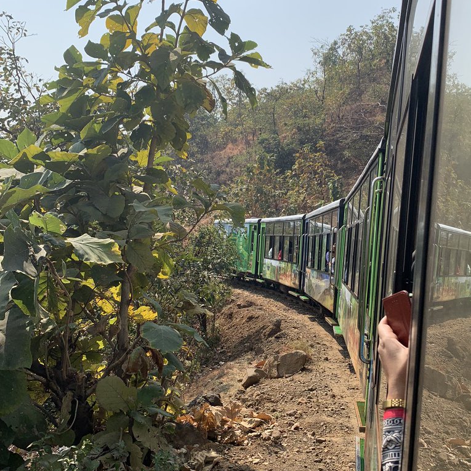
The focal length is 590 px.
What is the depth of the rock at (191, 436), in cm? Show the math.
Edges: (171, 438), (207, 438)
Real span ≈ 29.8 cm
Span in pixels = 207 − 171 = 36 px
Distance = focal length × real span ÷ span in pixels = 590 × 29.8 ÷ 36 = 488.4 cm
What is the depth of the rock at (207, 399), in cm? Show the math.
Edges: (187, 404), (222, 402)
Real span ≈ 38.1 cm
Span in pixels = √((222 − 187)² + (404 − 402)²) = 35 px
Distance = focal length × real span ÷ span in pixels = 590 × 38.1 ÷ 35 = 642.3 cm
